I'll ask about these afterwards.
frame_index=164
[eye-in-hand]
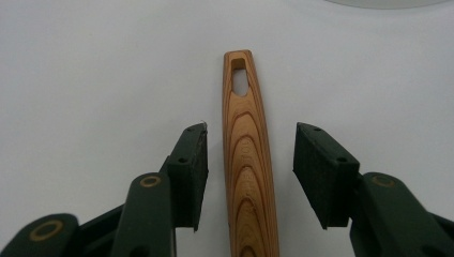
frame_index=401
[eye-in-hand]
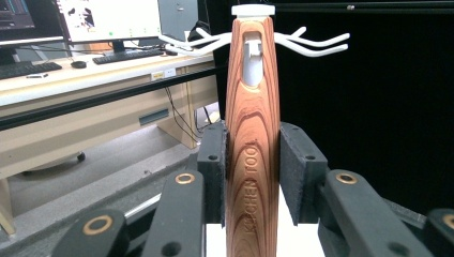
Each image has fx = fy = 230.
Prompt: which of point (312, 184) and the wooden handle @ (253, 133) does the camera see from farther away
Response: The wooden handle @ (253, 133).

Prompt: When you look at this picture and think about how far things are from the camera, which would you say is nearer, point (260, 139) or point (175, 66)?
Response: Point (260, 139).

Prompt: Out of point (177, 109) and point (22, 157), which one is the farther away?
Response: Point (177, 109).

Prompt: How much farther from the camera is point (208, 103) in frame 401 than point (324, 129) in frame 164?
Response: 172.8 centimetres.

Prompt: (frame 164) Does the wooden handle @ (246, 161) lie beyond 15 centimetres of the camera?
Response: No.

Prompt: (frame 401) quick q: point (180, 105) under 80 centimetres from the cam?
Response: No.

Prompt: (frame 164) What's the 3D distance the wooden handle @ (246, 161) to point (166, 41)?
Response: Approx. 8.8 centimetres.

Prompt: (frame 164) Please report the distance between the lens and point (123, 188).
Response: Approx. 12.8 centimetres.

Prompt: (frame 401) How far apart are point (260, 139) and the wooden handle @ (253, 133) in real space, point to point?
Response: Approx. 0.4 centimetres.

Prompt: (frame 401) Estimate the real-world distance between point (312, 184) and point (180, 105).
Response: Approx. 166.0 centimetres.

